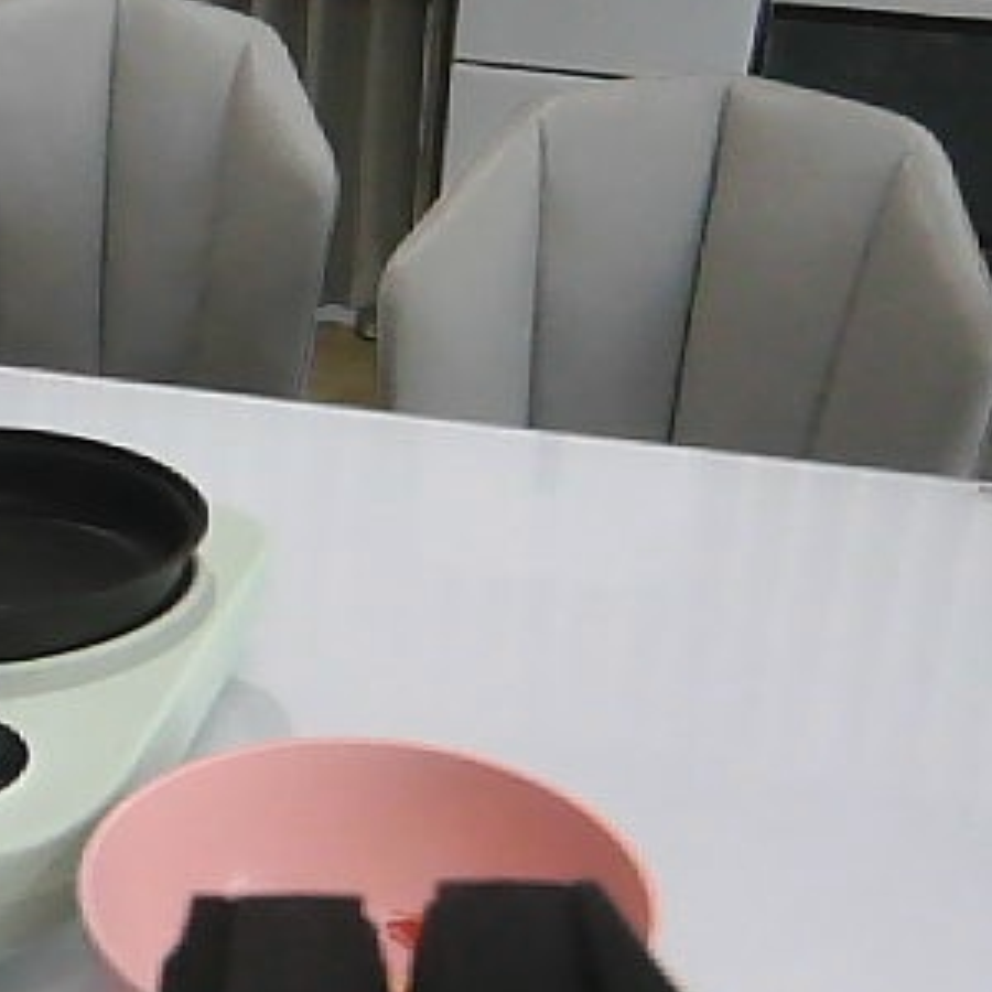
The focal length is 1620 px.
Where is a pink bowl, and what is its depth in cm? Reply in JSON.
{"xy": [365, 818], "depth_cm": 42.6}
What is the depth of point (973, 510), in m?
0.823
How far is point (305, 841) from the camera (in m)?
0.421
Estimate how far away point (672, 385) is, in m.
1.332
